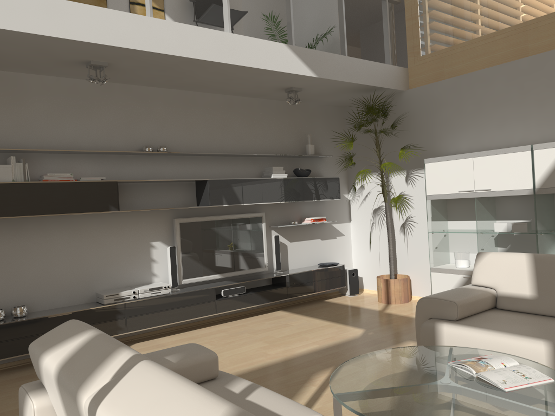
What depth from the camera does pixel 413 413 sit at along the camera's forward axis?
2125 mm

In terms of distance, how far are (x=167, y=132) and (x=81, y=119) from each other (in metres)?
0.92

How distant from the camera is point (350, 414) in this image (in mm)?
2992

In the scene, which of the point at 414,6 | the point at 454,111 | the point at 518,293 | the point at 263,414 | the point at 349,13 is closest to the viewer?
the point at 263,414

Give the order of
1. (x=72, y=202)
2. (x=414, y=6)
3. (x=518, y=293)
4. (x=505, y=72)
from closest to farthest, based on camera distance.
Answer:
(x=518, y=293) → (x=72, y=202) → (x=505, y=72) → (x=414, y=6)

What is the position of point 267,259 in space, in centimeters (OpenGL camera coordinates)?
(-13, -65, -603)

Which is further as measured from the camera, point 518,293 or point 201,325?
point 201,325

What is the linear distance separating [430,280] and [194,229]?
299cm

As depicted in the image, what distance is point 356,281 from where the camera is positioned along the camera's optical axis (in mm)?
6654

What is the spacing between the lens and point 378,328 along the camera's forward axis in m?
4.93

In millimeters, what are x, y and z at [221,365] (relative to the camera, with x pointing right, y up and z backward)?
(-468, -1331, -4050)

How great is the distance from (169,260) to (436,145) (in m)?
3.44

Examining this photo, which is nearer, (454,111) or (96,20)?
(96,20)

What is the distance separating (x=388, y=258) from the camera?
654cm

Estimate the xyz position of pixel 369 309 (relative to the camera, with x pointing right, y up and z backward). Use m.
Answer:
(1.11, -1.23, -5.83)

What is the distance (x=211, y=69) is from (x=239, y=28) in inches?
61.2

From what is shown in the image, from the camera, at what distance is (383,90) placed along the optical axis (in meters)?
6.09

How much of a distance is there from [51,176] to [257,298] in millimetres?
2609

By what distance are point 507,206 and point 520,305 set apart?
196 centimetres

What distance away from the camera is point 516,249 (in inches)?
203

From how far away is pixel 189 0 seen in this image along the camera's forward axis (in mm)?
5329

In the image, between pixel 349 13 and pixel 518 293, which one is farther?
pixel 349 13

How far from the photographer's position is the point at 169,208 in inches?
198
